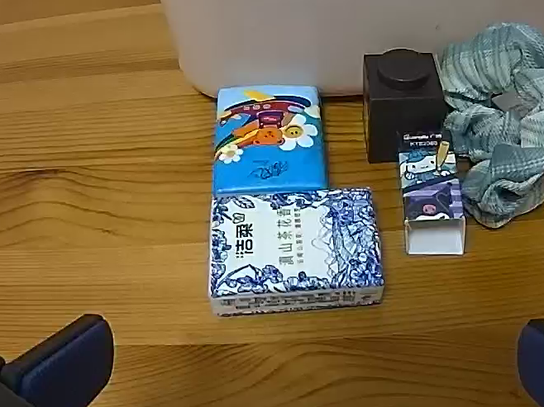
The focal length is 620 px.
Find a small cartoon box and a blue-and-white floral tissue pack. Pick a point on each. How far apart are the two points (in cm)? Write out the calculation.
Small cartoon box: at (268, 130), depth: about 26.7 cm
Blue-and-white floral tissue pack: at (286, 248), depth: about 22.4 cm
Gap in the image plane: about 4.7 cm
Depth gap = 26.7 - 22.4 = 4.3 cm
Straight-line distance = sqrt(gap in the image plane^2 + depth gap^2) = sqrt(4.7^2 + 4.3^2) = 6.4 cm
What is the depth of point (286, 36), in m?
0.267
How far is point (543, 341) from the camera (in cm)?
12.5
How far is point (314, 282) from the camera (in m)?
0.216
